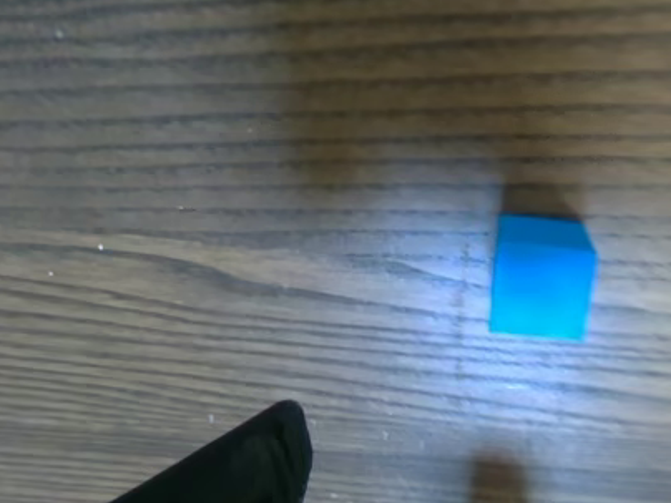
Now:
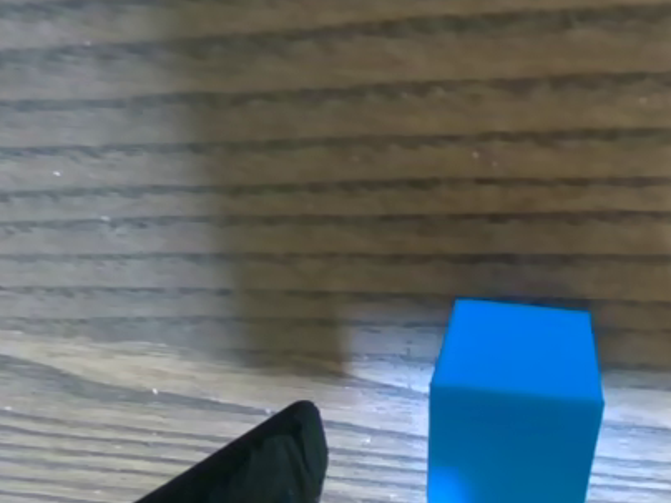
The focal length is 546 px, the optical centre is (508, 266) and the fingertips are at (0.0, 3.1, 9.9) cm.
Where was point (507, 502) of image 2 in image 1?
[541, 323]
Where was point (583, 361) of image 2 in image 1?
[584, 240]
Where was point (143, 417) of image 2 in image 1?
[273, 308]
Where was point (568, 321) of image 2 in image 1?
[571, 228]
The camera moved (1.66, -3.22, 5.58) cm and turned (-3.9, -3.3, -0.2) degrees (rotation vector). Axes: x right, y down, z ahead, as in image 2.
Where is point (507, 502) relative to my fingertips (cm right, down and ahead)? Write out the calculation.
In image 1: (541, 323)
Lens distortion: small
Without the rotation = (541, 323) rotated by (3.9, 3.3, 0.2) degrees = (572, 286)
Disparity in y = 286 - 502 = -216 px
Pixels from centre = 286 - 266 = 20 px
Depth = (focal length * move down - pixels from centre * move ahead) / disparity = (546 * (-3.22) - 20 * 5.58) / (-216) = (-1758.12 - 111.6) / (-216) = -1869.72 / (-216) = 8.7 cm
Right of the camera = (x - centre x) * depth / focal length = (507 - 508) * 8.7 / 546 = 0.0 cm
Down from the camera = (y - centre y) * depth / focal length = (502 - 266) * 8.7 / 546 = 3.8 cm
Offset = (right, down, depth) - fingertips = (0.0, 3.8, 8.7) - (0.0, 3.1, 9.9) = (0.0, 0.7, -1.2) cm
Between the fingers? yes
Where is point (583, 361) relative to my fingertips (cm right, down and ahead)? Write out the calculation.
In image 1: (584, 240)
Lens distortion: small
Without the rotation = (584, 240) rotated by (3.9, 3.3, 0.2) degrees = (617, 202)
Disparity in y = 202 - 361 = -159 px
Pixels from centre = 202 - 266 = -64 px
Depth = (focal length * move down - pixels from centre * move ahead) / disparity = (546 * (-3.22) - (-64) * 5.58) / (-159) = (-1758.12 - (-357.12)) / (-159) = -1401 / (-159) = 8.8 cm
Right of the camera = (x - centre x) * depth / focal length = (583 - 508) * 8.8 / 546 = 1.2 cm
Down from the camera = (y - centre y) * depth / focal length = (361 - 266) * 8.8 / 546 = 1.5 cm
Offset = (right, down, depth) - fingertips = (1.2, 1.5, 8.8) - (0.0, 3.1, 9.9) = (1.2, -1.6, -1.1) cm
Between the fingers? no
